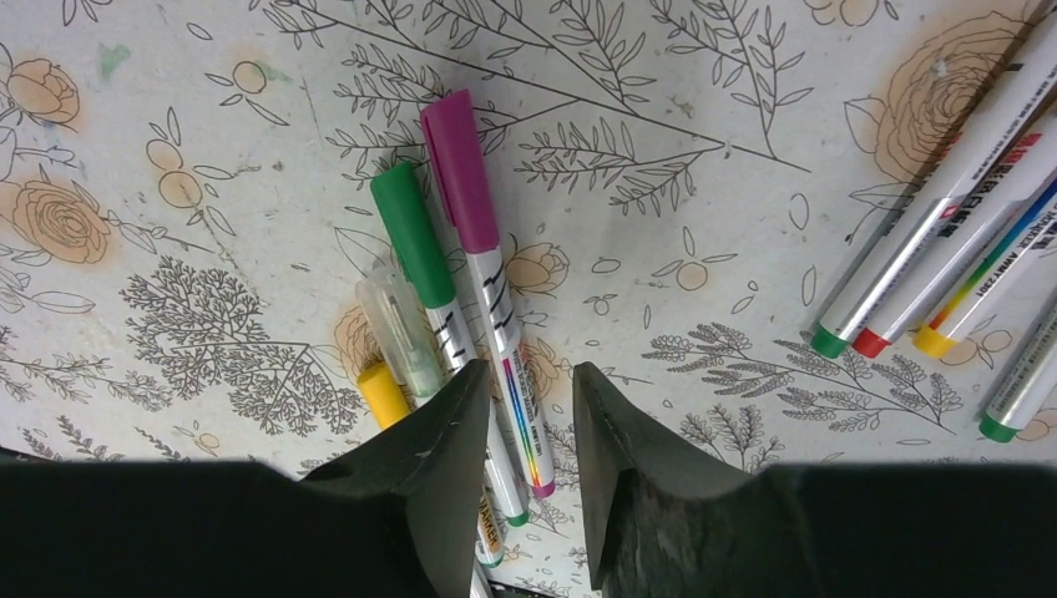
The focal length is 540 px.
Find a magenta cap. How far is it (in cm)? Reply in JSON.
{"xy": [449, 123], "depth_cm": 13.0}
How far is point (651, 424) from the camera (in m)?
0.097
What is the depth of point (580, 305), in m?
0.166
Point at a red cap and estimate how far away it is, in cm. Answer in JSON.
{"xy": [868, 345], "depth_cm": 15.7}
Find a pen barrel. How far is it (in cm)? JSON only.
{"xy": [486, 262], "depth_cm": 15.2}
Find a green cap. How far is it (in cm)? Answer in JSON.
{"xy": [394, 186], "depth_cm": 14.0}
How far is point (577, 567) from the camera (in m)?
0.231
